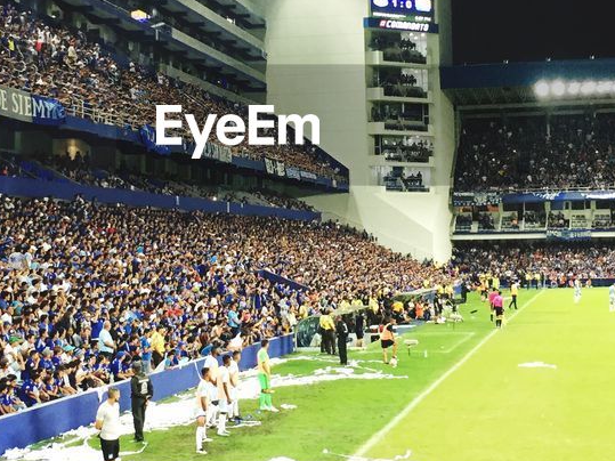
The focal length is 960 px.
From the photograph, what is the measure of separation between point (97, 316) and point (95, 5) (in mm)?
30249

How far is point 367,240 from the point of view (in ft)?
234

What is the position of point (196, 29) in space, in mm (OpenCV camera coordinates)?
(-7996, -14593, 68631)

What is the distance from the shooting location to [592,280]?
248 ft

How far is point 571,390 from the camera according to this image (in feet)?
79.2

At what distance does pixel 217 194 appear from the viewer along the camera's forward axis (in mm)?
55751

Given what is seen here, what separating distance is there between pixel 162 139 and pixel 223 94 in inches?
983

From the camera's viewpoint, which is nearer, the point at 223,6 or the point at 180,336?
the point at 180,336

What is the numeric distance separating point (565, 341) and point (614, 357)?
5.32 metres

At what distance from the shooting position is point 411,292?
5340 cm

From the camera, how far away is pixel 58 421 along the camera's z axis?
20.3 metres

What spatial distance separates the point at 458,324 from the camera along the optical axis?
4485cm

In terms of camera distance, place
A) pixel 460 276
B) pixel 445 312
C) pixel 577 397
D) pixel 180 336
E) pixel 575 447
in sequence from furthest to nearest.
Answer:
pixel 460 276 → pixel 445 312 → pixel 180 336 → pixel 577 397 → pixel 575 447

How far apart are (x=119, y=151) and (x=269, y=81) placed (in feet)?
93.8

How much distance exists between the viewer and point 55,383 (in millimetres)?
21461

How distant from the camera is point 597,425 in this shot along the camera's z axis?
1969 centimetres

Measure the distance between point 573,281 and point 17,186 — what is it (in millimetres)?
50363

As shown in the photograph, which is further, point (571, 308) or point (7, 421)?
point (571, 308)

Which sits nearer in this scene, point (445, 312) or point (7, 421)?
point (7, 421)

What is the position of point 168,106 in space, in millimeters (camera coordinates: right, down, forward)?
(-7495, -6724, 51690)

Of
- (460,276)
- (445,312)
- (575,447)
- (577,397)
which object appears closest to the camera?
(575,447)

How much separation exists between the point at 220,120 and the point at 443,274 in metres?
19.4

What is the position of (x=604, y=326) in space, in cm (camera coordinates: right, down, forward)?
(1256, 401, 4100)
